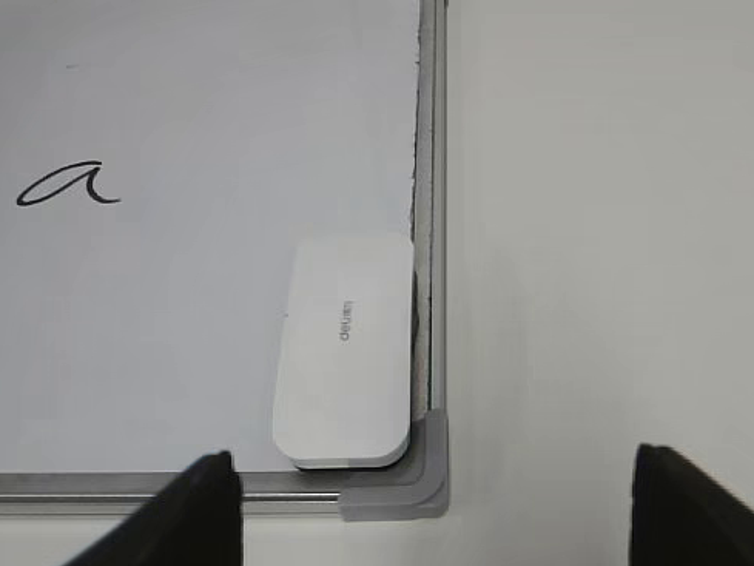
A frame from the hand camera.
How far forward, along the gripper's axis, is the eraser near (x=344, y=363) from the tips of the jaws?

About 217 mm, forward only.

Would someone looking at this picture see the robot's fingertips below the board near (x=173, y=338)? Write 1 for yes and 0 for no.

1.

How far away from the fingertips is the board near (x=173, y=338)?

Looks like 299 mm.

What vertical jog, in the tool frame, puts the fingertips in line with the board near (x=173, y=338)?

The TCP, moving up or down in gripper coordinates to center on the board near (x=173, y=338), needs to go 85 mm down.

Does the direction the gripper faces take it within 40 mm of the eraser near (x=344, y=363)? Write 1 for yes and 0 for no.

0

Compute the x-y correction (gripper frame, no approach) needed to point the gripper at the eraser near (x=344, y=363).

It's 37 mm to the left and 81 mm down in the gripper's frame.

